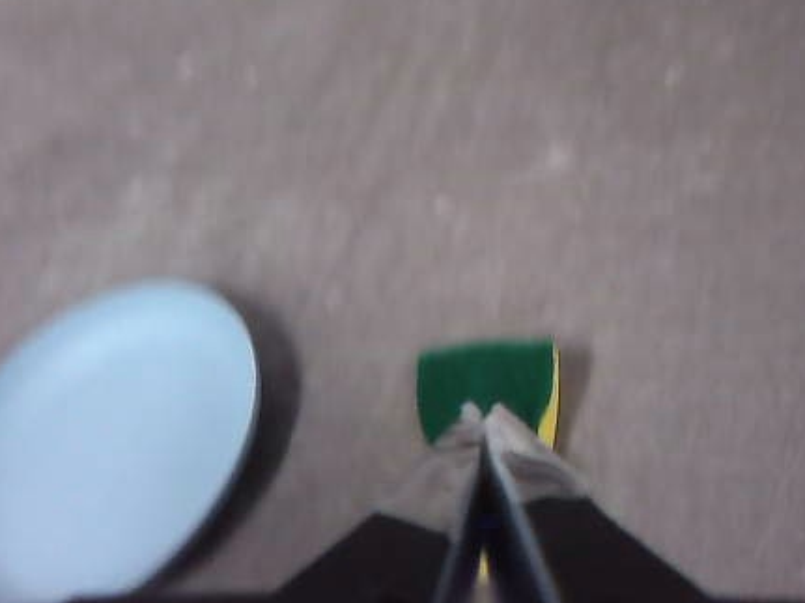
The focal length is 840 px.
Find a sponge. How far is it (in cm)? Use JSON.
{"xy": [486, 383], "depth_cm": 38.3}
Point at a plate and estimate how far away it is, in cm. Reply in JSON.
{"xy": [86, 448], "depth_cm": 47.8}
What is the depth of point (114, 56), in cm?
75.5
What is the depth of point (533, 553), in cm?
8.8
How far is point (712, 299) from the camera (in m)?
0.41
